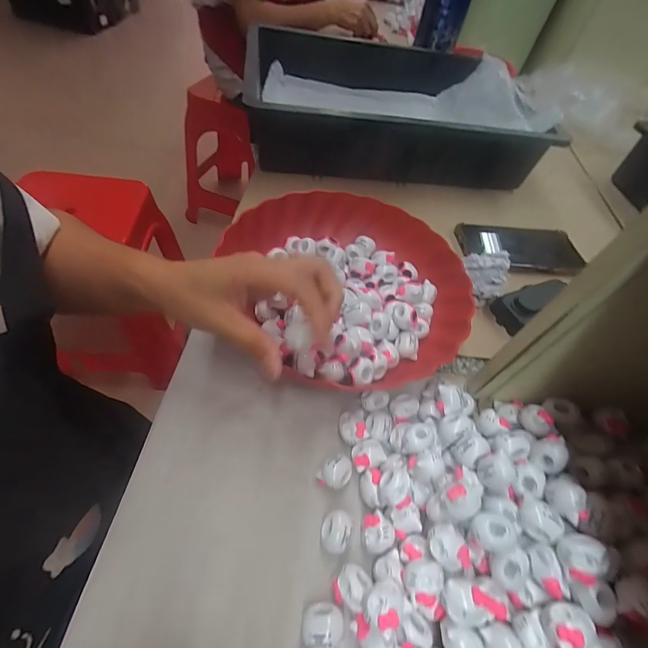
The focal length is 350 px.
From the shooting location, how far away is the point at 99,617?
19.9cm

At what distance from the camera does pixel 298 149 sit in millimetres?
493

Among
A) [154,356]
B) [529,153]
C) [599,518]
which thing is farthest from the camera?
[154,356]

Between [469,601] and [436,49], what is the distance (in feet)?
2.676

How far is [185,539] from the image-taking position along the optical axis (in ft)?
0.749

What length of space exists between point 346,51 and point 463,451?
0.682 meters

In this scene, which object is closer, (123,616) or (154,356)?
(123,616)

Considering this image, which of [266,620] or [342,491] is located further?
[342,491]

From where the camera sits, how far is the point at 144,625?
0.667 feet

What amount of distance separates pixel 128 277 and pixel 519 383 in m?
0.306

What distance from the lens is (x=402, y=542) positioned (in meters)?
0.238

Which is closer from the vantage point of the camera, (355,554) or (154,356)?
(355,554)

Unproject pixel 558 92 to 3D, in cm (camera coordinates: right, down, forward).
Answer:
(48.0, -47.4, 70.8)

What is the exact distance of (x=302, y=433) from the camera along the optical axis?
0.933 ft

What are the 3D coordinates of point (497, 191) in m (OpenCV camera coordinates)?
(0.268, -0.204, 0.535)

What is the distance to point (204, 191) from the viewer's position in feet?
4.558

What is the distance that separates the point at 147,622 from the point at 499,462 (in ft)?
0.781

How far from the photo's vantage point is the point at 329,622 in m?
0.203

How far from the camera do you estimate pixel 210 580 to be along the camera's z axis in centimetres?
22.2

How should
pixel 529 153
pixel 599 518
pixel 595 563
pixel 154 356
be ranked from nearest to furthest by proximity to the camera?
pixel 595 563, pixel 599 518, pixel 529 153, pixel 154 356

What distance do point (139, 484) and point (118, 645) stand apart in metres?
0.083

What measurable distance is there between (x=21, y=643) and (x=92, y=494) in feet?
0.238

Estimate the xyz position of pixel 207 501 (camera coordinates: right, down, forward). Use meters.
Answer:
(-0.082, 0.125, 0.243)
